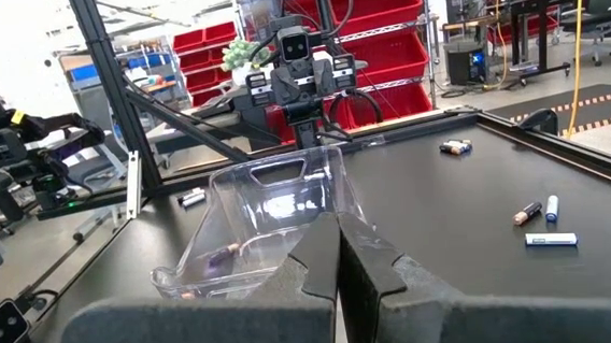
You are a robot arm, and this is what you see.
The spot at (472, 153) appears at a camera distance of 619 mm.
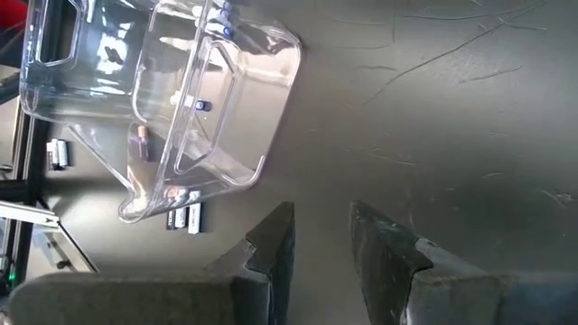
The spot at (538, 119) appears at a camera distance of 155 mm.
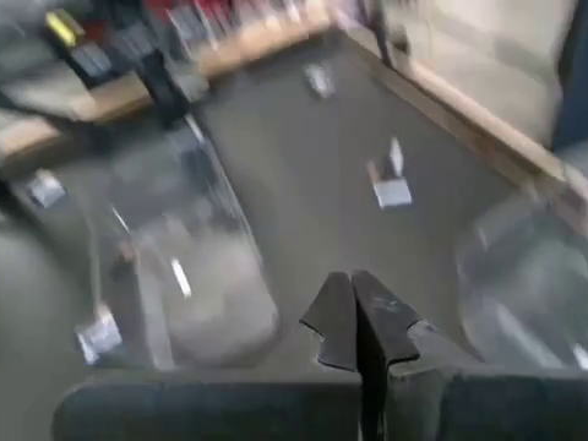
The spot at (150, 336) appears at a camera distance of 454 mm.
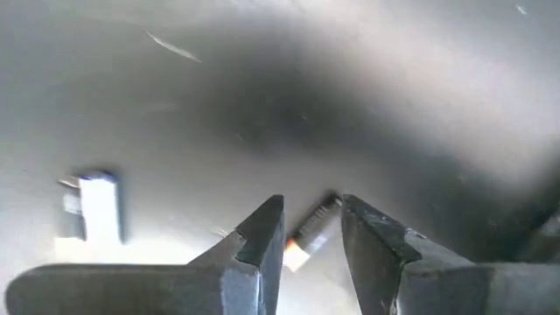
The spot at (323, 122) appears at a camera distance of 127 mm.
